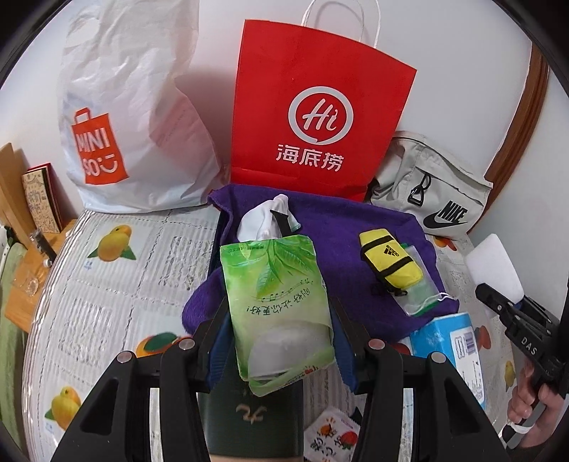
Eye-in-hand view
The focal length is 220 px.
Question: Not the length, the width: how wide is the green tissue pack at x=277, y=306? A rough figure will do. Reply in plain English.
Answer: About 2 inches, judging by the image.

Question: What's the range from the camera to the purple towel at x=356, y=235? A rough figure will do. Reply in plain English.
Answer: Roughly 13 inches from the viewpoint.

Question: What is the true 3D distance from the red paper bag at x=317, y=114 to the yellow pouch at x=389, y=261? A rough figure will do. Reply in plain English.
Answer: Just about 9 inches.

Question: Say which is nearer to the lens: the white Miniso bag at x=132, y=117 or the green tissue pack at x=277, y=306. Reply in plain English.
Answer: That's the green tissue pack.

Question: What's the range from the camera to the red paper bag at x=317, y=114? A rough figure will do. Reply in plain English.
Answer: I'd estimate 9 inches.

